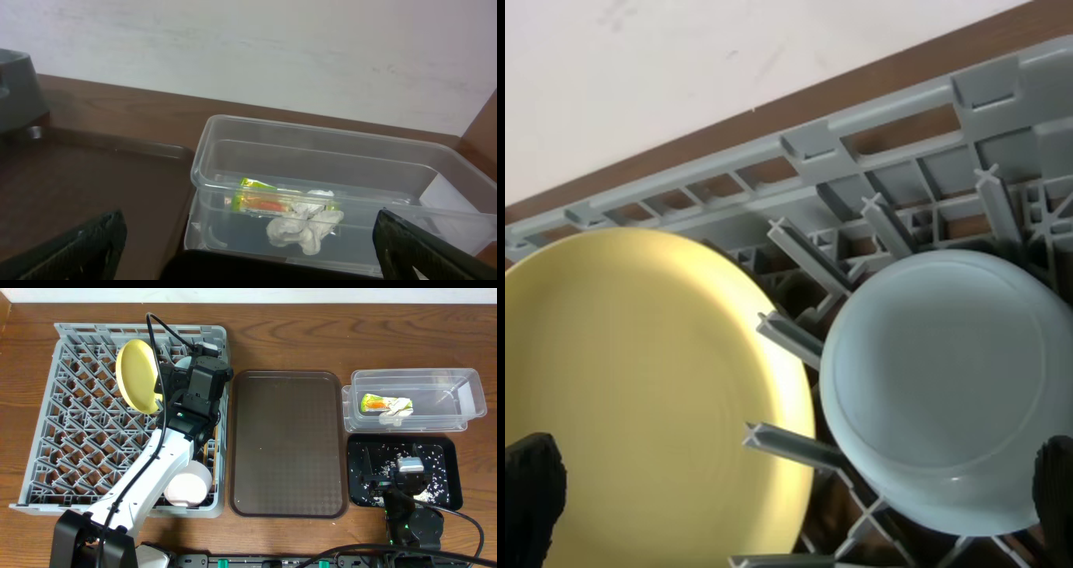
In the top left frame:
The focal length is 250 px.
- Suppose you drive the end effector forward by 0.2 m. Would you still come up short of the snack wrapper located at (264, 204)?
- No
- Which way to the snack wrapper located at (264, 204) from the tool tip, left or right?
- Right
